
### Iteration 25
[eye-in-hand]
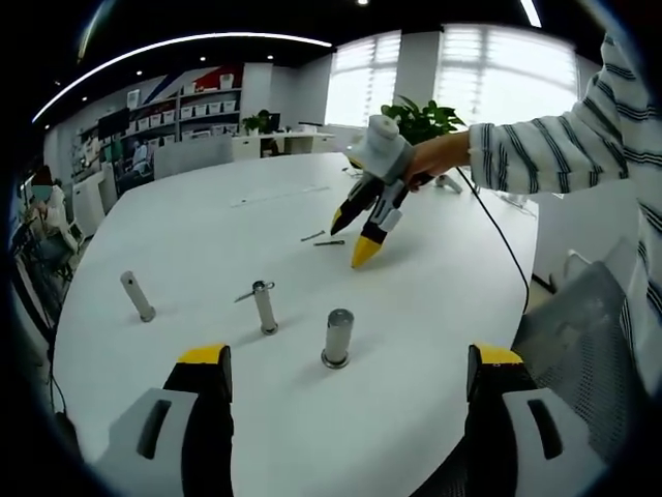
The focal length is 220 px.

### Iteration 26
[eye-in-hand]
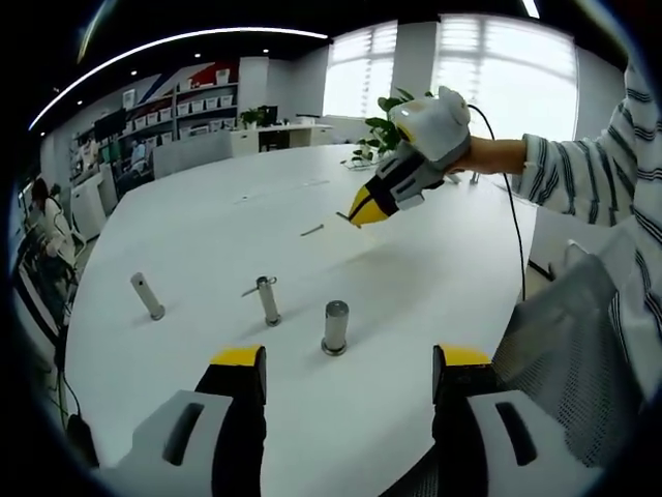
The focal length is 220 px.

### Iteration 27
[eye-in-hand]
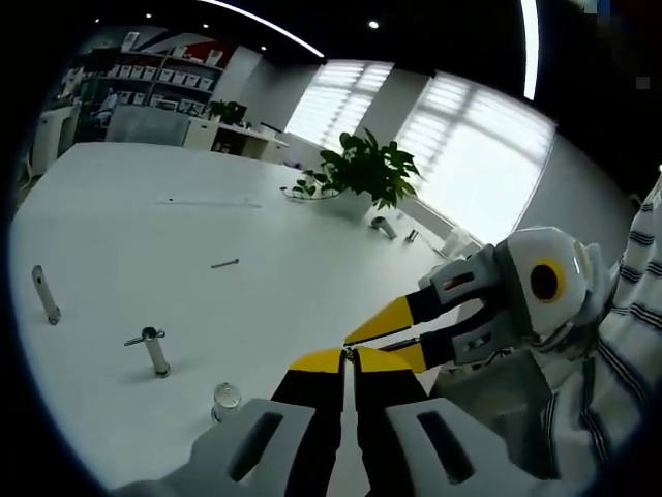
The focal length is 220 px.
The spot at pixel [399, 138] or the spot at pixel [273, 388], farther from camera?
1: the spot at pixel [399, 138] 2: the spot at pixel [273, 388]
1
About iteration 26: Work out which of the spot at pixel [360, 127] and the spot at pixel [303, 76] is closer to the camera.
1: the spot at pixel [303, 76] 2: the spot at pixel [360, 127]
2
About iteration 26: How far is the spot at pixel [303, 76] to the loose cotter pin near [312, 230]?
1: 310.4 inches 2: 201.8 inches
2
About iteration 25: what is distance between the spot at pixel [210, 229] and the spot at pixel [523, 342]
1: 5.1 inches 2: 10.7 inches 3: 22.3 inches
3
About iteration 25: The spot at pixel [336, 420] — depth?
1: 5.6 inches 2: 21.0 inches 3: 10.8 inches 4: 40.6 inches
1
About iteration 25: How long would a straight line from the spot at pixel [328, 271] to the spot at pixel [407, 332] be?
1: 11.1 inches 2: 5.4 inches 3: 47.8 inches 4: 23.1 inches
2
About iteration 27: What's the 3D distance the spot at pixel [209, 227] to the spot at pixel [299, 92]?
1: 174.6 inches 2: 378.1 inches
1
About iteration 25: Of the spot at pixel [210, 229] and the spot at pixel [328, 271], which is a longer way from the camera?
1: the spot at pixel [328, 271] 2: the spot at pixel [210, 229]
2
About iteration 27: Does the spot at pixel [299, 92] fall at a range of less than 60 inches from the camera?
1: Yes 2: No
2
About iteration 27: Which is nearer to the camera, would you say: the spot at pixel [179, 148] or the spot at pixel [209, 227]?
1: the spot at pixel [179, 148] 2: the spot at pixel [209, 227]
2
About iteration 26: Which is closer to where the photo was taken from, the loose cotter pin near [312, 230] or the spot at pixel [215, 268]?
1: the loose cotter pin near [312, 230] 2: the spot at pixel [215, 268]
2
